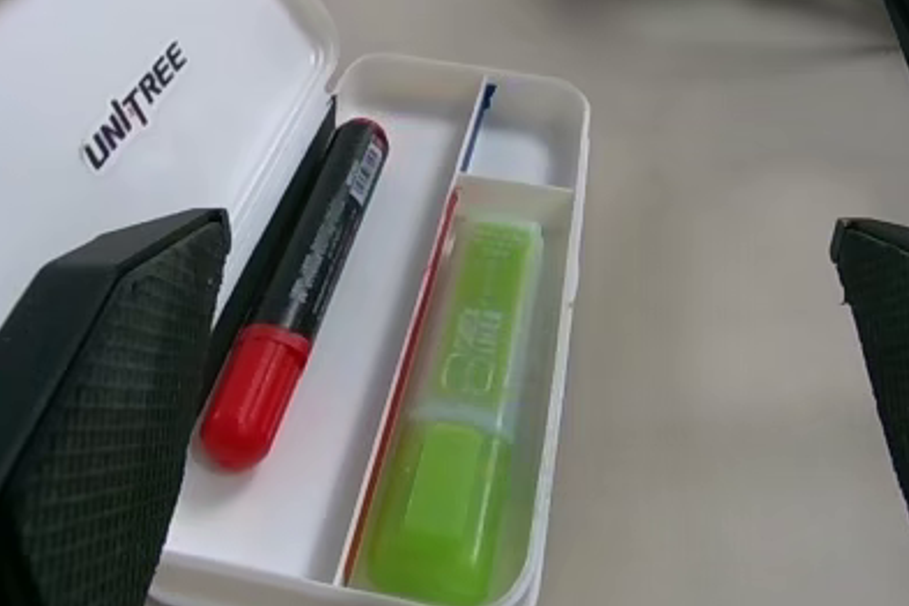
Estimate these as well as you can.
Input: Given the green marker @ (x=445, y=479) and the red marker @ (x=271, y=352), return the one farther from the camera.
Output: red marker
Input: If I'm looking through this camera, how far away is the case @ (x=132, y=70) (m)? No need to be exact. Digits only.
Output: 0.23
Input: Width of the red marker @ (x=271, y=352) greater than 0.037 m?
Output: No.
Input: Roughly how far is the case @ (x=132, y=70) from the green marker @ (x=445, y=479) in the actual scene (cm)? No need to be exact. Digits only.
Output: 13
